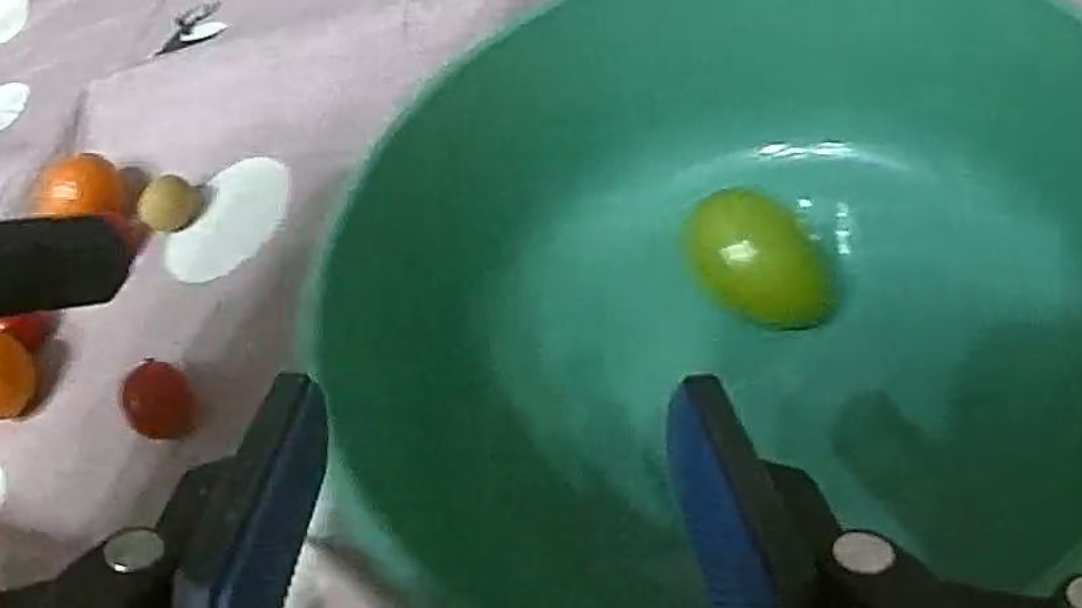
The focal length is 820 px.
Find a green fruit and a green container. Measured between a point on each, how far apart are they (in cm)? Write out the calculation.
Green fruit: pixel (746, 246), depth ≈ 21.4 cm
Green container: pixel (1004, 198), depth ≈ 20.5 cm
Gap in the image plane ≈ 8.1 cm
Depth gap = 21.4 - 20.5 = 0.9 cm
Total distance = √(gap in the image plane² + depth gap²) = √(8.1² + 0.9²) = 8.1 cm
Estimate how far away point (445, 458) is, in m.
0.200
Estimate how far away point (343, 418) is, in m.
0.166
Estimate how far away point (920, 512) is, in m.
0.171
